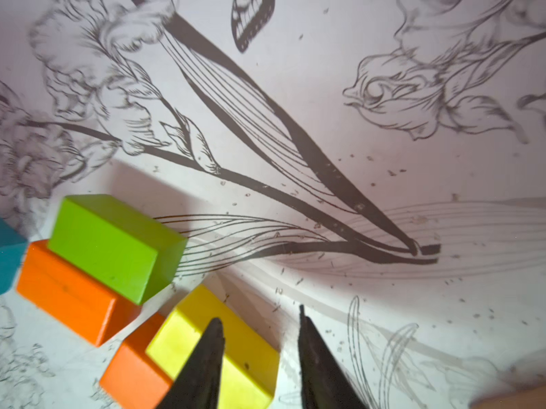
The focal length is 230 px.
Q: Sorting the yellow block @ (249, 364) and the orange block @ (77, 300) by pixel row counted from the top, largest first, which ends up first in the list: the yellow block @ (249, 364) or the orange block @ (77, 300)?
1) the orange block
2) the yellow block
A: 2)
Q: To grab the orange block @ (77, 300) from the side while staying clear of the yellow block @ (249, 364), approach from its right or left side, camera's view?
1) left
2) right
A: 1)
Q: Sweeping across the image from its left edge, which of the orange block @ (77, 300) or the yellow block @ (249, 364) would the gripper draw level with first?
1) the orange block
2) the yellow block
A: 1)
